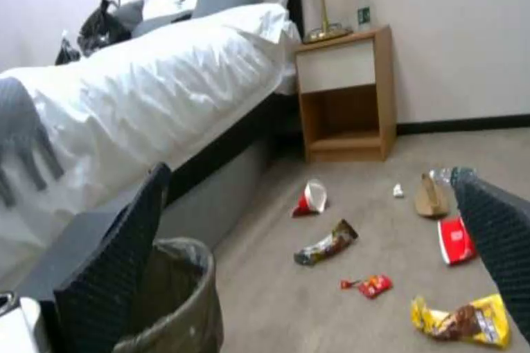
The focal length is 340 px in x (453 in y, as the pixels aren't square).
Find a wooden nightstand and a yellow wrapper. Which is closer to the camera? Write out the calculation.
Wooden nightstand: at (346, 73), depth ≈ 145.9 cm
Yellow wrapper: at (479, 321), depth ≈ 66.4 cm
Compare the depths: 66.4 < 145.9
Closer to the camera: yellow wrapper
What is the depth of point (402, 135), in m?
1.737
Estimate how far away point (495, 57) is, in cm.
147.5
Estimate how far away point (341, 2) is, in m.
1.671
